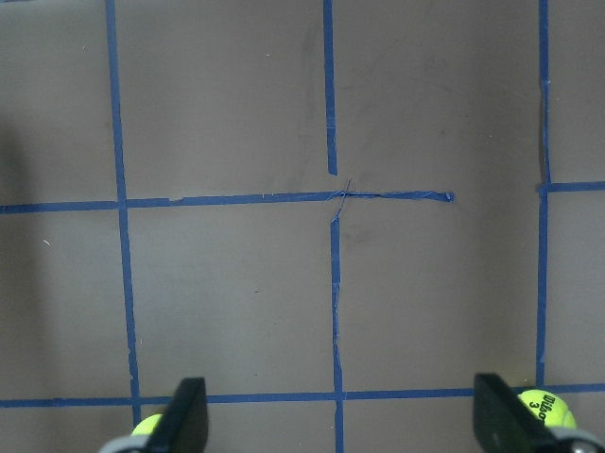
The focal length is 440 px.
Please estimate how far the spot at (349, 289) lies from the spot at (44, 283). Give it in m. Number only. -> 0.358
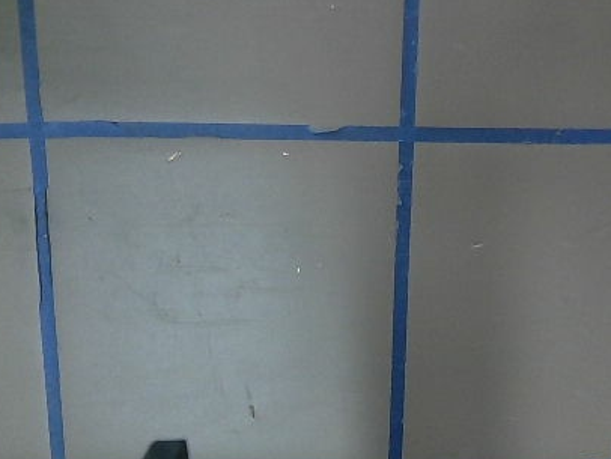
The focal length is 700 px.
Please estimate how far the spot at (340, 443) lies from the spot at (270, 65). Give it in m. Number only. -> 0.263
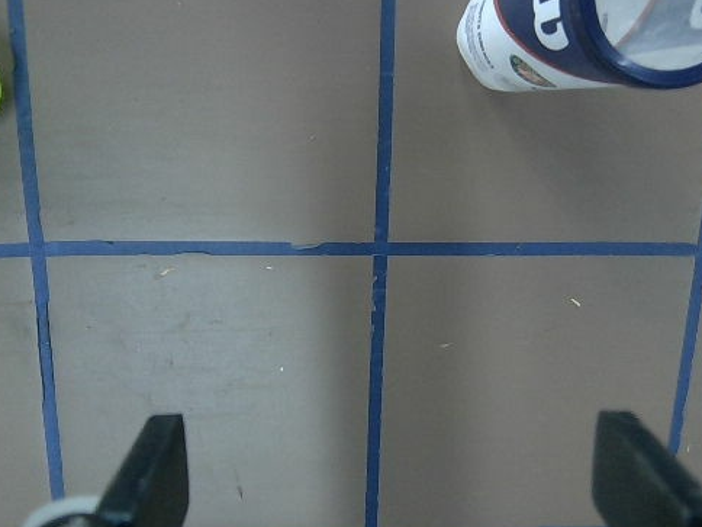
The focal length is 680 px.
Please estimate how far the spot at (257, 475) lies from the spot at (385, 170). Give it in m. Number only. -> 0.251
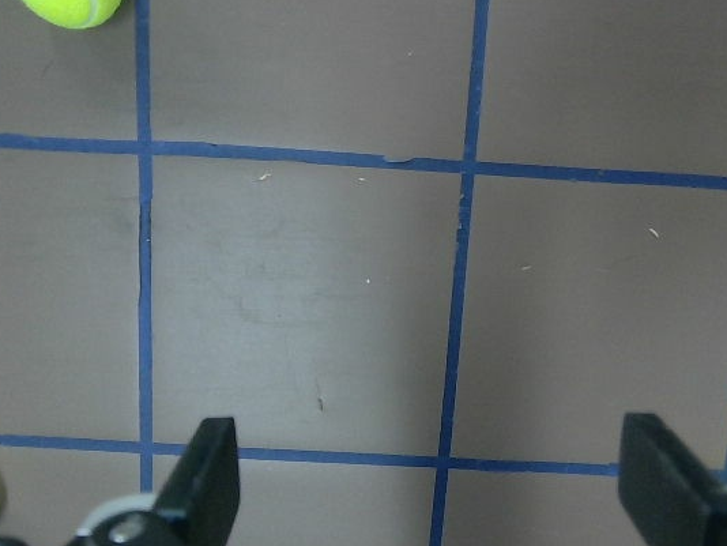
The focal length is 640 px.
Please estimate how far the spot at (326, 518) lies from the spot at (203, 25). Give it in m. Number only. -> 0.395
